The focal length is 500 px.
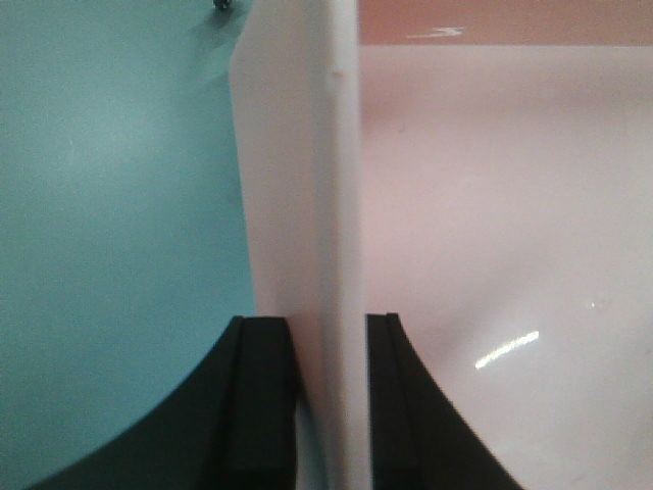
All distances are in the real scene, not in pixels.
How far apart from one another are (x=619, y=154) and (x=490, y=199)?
0.226ft

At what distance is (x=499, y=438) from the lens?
7.69 inches

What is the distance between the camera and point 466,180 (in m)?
0.188

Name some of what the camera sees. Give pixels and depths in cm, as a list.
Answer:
- wall [307,184]: 9.5 cm

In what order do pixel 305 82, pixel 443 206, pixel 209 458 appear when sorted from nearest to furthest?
pixel 209 458 → pixel 305 82 → pixel 443 206

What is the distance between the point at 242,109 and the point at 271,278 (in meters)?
0.079

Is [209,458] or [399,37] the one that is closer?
[209,458]

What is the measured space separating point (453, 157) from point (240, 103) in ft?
0.269

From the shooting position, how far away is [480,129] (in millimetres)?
189

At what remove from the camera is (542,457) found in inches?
7.92

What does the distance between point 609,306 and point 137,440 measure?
20.2cm

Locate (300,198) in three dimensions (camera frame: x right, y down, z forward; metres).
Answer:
(-0.003, -0.005, 0.102)

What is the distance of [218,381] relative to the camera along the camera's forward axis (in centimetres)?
8.1

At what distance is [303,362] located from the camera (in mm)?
94

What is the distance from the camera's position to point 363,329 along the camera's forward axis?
7.6 cm

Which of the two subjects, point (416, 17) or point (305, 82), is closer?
point (305, 82)

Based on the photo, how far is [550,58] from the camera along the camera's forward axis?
0.670 ft

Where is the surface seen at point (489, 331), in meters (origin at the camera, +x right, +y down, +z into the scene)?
(0.066, 0.041, 0.192)
